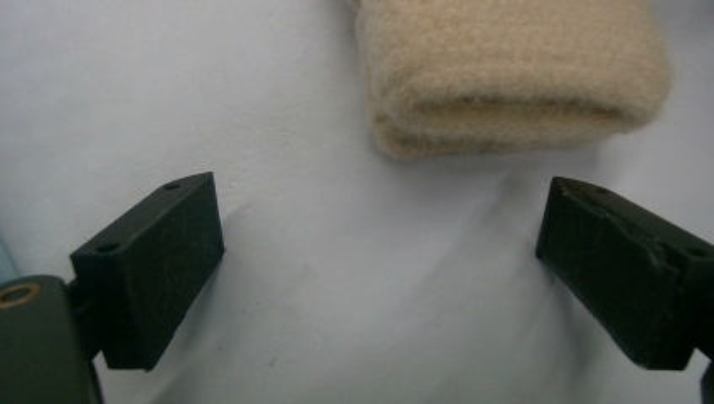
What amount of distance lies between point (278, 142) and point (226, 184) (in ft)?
0.068

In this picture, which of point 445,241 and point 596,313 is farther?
point 445,241

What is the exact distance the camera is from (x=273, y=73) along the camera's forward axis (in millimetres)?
127

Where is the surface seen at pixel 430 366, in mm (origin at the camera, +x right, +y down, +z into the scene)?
(18, 40, 88)

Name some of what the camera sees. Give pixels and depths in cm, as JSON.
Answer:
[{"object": "folded cream cuff", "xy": [514, 76], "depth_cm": 7.7}]

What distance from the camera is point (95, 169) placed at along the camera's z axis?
0.109m

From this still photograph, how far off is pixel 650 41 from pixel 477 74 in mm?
47

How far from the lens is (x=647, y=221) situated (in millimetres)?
68

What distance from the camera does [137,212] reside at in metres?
0.071

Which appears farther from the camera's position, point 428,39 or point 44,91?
point 44,91

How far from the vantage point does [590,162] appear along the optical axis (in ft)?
0.377

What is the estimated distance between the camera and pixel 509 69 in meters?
0.077

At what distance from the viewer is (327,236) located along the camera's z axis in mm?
102

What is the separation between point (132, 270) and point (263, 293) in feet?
0.125

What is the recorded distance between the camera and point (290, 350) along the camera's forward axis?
0.089 m

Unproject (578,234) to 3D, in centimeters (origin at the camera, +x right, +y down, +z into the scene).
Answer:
(4.8, 0.7, 7.8)

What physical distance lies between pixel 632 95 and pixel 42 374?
118mm
